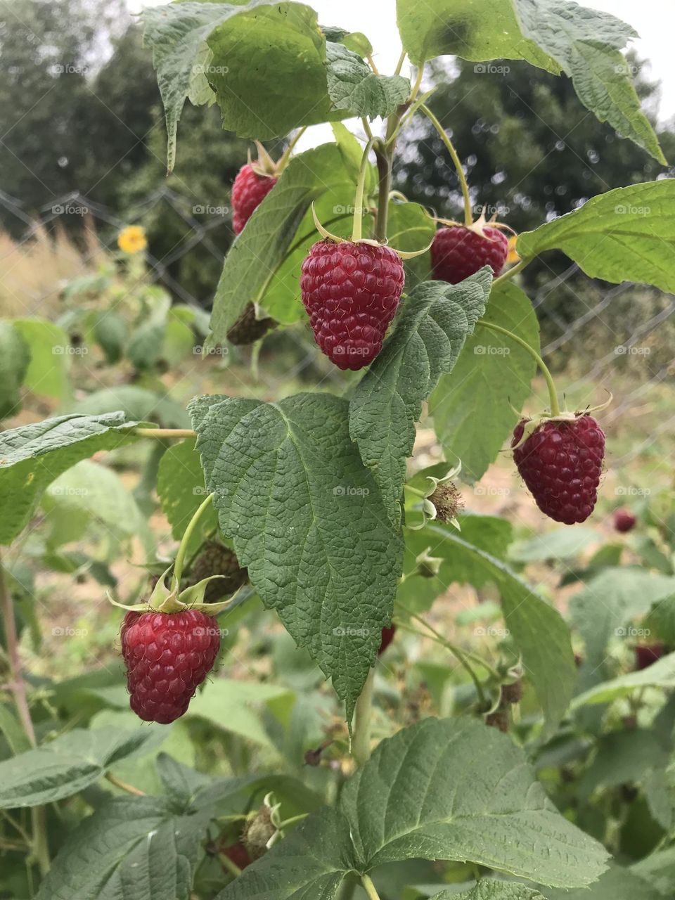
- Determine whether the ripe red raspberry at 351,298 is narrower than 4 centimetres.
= Yes.
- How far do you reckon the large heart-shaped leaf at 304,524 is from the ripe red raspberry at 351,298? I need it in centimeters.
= 4.2
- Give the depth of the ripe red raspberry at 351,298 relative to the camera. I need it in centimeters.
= 20.0
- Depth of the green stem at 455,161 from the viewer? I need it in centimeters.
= 23.7
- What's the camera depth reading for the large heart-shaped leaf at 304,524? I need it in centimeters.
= 19.8
